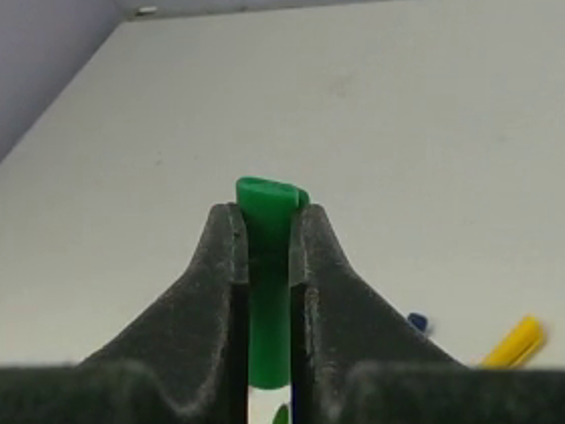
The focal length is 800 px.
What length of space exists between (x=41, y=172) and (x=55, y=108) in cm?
11.3

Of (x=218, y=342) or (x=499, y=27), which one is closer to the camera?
(x=218, y=342)

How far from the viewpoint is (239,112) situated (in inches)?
27.72

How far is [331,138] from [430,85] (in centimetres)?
8.7

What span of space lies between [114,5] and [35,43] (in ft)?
0.42

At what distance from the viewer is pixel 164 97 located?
779 millimetres

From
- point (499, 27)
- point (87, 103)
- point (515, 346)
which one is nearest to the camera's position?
point (515, 346)

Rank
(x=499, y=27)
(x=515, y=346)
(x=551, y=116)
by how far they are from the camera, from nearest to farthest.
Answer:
(x=515, y=346)
(x=551, y=116)
(x=499, y=27)

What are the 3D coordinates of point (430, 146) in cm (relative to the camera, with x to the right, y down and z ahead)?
(10.6, -4.8, 56.7)

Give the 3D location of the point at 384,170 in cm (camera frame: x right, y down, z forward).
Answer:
(7.3, -3.1, 57.2)

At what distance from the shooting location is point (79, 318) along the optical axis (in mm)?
611

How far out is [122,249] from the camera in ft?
2.12

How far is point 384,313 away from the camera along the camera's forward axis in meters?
0.10

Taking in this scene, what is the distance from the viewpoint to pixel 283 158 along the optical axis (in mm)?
632

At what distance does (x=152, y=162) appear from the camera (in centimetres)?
71.0

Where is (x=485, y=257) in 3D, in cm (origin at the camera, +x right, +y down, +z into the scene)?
(12.2, 2.7, 48.2)

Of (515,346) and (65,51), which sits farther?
(65,51)

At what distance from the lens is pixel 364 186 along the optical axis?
0.57 meters

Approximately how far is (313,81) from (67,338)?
292 mm

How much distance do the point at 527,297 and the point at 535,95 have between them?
6.73 inches

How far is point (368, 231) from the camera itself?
539 millimetres

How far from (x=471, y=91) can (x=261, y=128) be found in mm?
182

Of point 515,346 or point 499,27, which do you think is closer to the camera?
point 515,346
